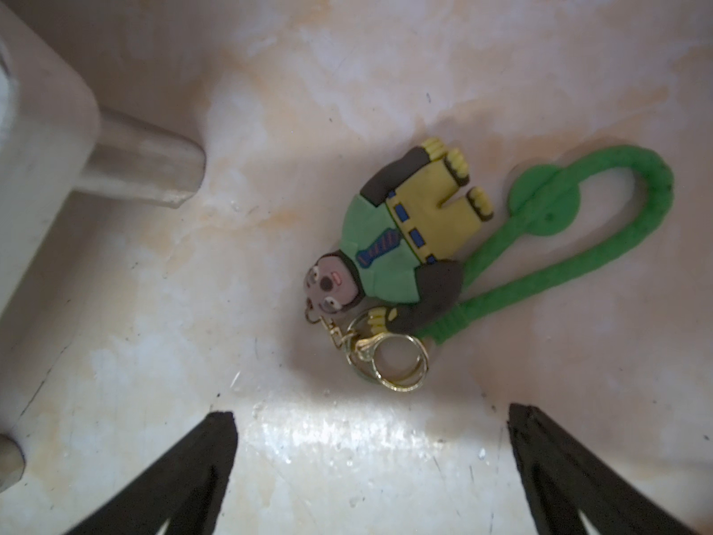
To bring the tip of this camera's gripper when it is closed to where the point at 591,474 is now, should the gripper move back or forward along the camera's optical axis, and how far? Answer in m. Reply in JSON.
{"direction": "back", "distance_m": 0.032}

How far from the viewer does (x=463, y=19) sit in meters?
0.102

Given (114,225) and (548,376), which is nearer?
(548,376)

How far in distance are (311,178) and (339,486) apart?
0.115 m

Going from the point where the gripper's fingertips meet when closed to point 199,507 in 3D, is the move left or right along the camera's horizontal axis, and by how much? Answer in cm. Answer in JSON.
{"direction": "left", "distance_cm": 4.8}

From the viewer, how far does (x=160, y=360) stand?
13.4 cm

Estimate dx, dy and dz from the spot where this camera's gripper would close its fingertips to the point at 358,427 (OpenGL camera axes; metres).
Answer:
(-0.004, -0.010, -0.023)

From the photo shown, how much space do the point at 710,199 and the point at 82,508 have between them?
0.913 feet

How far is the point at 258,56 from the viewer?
116mm

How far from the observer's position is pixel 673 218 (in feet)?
0.306

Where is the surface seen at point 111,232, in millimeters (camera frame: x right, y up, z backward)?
(-105, 14, -134)

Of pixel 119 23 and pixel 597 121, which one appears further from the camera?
pixel 119 23

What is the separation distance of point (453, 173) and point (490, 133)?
30 millimetres

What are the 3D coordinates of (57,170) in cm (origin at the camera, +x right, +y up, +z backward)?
(-6.6, 2.0, -7.0)

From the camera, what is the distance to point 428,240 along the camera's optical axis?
8.9cm

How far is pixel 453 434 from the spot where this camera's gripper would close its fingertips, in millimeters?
37

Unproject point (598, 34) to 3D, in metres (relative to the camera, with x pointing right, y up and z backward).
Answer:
(0.080, 0.072, -0.094)

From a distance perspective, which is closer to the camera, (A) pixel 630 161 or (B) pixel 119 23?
(A) pixel 630 161

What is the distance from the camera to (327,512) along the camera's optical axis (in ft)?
0.408

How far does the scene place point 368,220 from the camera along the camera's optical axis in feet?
0.310

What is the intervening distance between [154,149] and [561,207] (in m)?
0.136

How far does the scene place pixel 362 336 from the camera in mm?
112

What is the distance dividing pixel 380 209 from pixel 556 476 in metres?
0.081

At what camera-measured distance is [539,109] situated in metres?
0.099

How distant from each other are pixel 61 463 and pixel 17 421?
2.9cm
